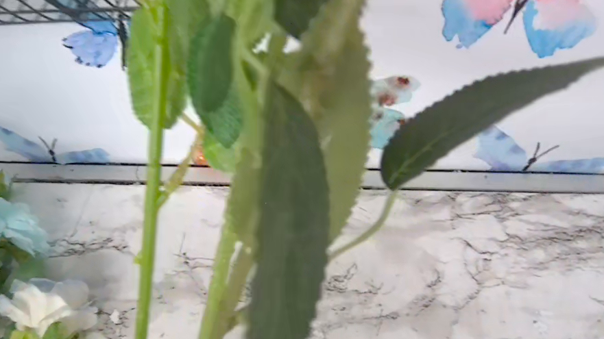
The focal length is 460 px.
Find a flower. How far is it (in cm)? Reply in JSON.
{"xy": [43, 301], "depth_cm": 38.9}
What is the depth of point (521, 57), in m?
0.380
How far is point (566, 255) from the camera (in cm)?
41.9
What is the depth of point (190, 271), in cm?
45.3
